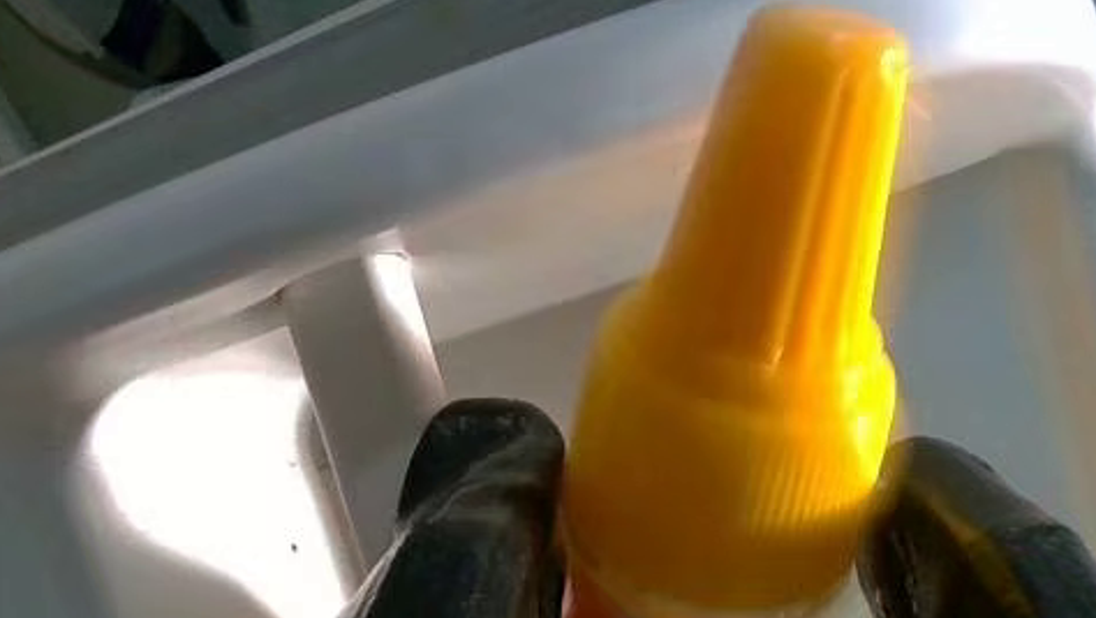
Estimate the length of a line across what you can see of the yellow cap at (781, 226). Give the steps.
Actual size ≈ 5.1 cm
Opposite edges: (688, 600), (835, 12)
Size in the image = √((835 - 688)² + (600 - 12)²) = 606 px
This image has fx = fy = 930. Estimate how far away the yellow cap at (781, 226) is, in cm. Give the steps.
Distance from the camera = focal length · actual size / size in the image = 930 · 5.1 / 606 = 7.8 cm
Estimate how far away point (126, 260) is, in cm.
9.9
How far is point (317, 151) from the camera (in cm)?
9.2
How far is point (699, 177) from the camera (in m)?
0.073
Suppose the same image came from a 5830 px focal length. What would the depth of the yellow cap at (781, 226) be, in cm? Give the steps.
Distance from the camera = focal length · actual size / size in the image = 5830 · 5.1 / 606 = 49.1 cm
